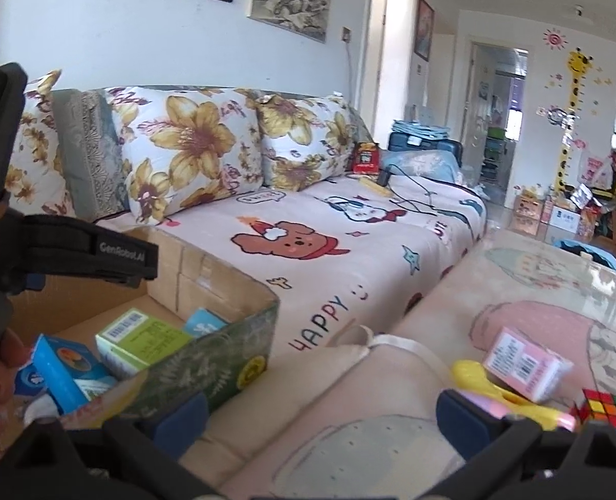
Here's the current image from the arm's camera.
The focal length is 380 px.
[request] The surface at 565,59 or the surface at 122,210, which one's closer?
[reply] Should be the surface at 122,210.
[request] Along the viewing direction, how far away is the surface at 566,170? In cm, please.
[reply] Roughly 310.6 cm.
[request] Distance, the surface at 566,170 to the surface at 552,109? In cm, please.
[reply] 63.2 cm or so.
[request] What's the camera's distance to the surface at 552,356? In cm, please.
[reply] Looks like 25.3 cm.
